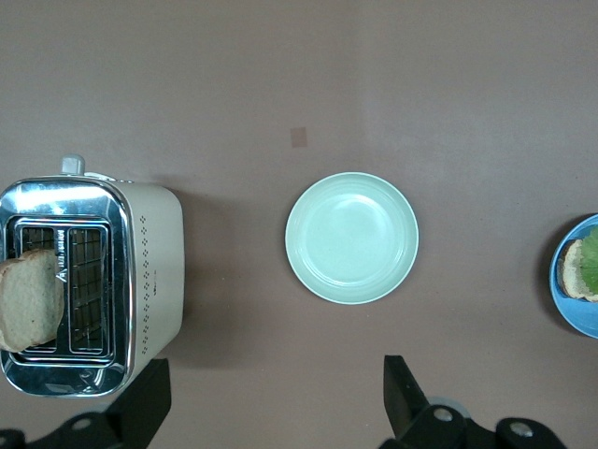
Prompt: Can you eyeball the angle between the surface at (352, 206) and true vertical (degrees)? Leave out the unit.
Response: 85

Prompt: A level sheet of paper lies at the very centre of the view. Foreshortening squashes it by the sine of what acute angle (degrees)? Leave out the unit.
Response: 87

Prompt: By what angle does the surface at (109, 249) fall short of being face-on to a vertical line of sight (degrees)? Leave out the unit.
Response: 1

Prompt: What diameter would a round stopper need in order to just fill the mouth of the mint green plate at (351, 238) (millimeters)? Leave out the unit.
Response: 183

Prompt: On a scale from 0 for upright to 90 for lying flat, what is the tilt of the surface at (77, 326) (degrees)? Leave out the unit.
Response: 34

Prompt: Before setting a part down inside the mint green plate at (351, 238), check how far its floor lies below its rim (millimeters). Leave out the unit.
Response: 15

